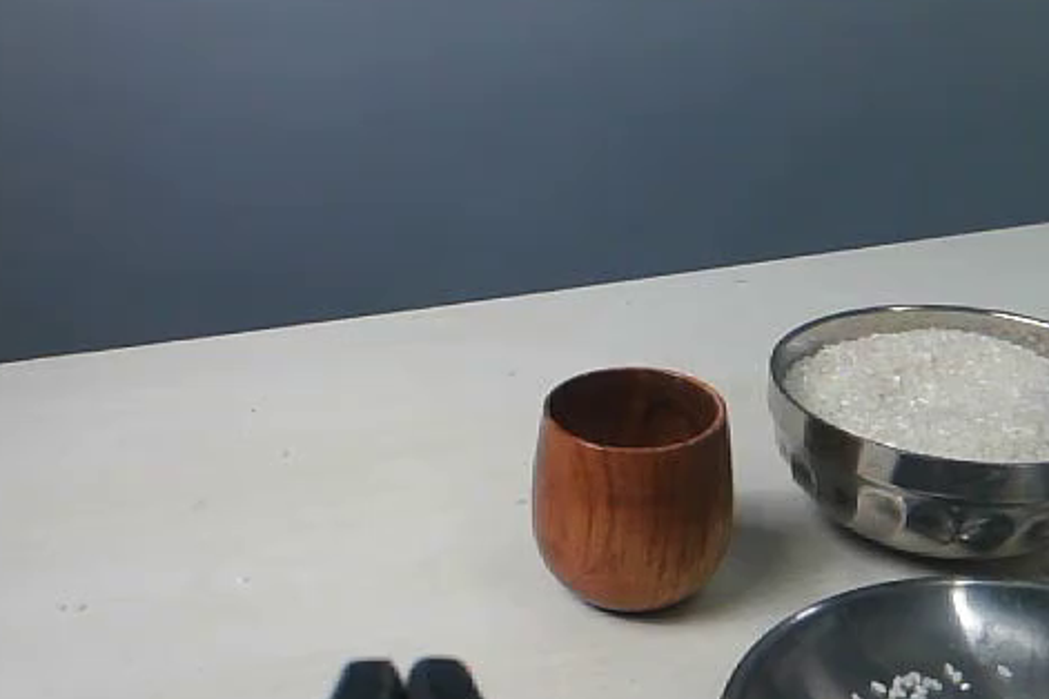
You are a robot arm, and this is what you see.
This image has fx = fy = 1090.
### When the cup at 609,490 is pulled away from the white uncooked rice at 961,395, which side of the cup at 609,490 goes last, left or right?
right

### If the small shiny steel bowl at 932,506 slid sideways at a constant speed, which way, left or right, would get it out of the photo sooner?
right

### Starting at the cup at 609,490 in the picture, which horizontal direction leads toward the white uncooked rice at 961,395, left or right?
right

